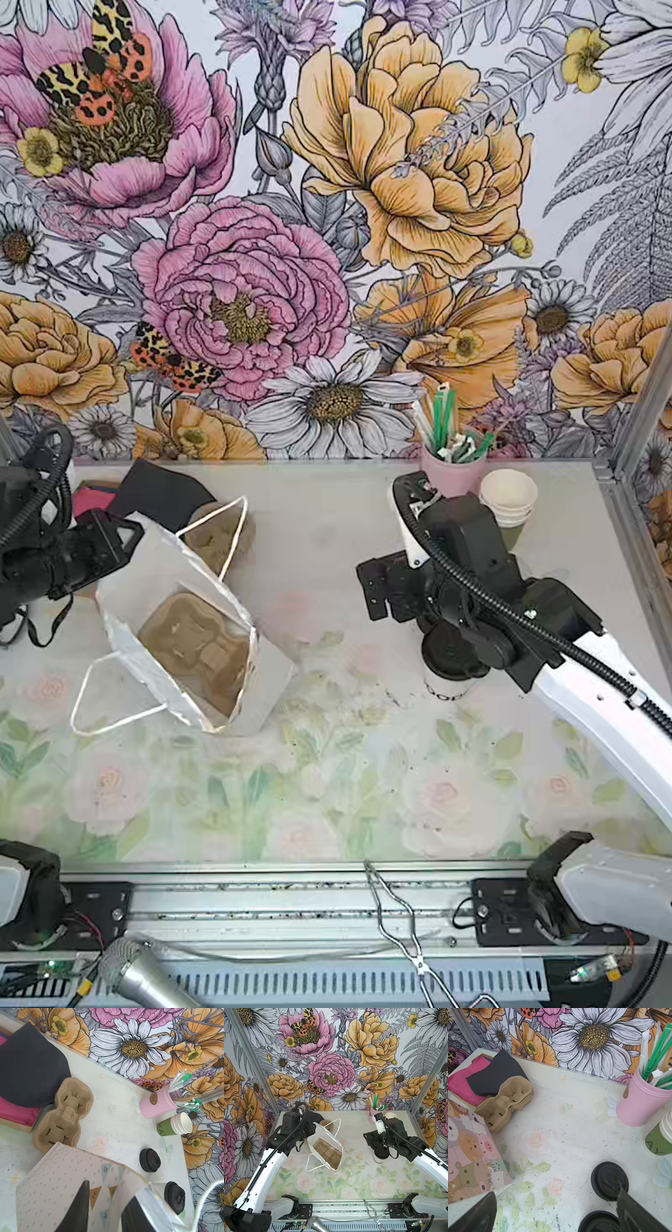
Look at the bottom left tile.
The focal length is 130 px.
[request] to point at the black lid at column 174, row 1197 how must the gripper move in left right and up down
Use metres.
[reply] 0.219 m right, then 0.304 m down
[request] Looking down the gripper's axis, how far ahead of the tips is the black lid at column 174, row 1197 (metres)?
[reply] 0.182 m
